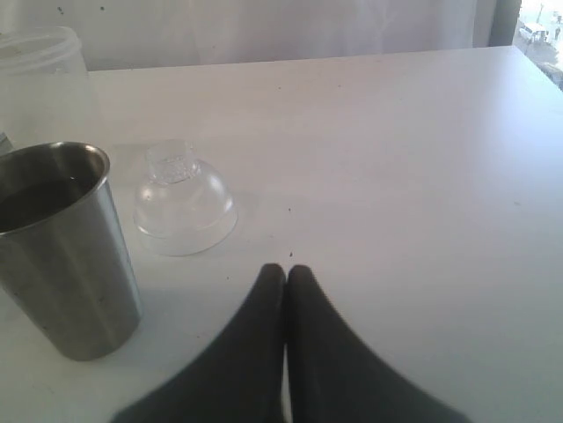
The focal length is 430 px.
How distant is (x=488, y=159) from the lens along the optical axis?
45.1cm

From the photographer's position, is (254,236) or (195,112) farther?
(195,112)

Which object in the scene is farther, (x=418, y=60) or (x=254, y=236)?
(x=418, y=60)

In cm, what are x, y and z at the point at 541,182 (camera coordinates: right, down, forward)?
(24.6, -0.9, 41.3)

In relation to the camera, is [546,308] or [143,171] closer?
[546,308]

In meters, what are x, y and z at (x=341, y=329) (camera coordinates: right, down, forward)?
(0.012, 0.027, 0.085)

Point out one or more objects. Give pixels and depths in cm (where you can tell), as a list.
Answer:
- clear domed lid (185, 207)
- tapered steel tumbler (66, 256): 23.4 cm

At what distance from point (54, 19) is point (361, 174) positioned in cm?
65.1

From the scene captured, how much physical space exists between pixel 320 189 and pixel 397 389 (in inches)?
14.62

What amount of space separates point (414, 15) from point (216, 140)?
1.421ft

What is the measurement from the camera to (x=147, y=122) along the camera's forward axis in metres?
0.59

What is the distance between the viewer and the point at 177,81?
0.71 metres

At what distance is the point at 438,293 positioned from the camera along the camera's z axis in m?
0.32

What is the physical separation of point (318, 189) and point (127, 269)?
208 millimetres

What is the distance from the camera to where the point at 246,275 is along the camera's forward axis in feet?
1.14

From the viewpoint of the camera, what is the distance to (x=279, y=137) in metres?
0.53

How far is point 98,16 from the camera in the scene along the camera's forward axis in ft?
2.52

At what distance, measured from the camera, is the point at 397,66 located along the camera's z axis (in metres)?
0.68
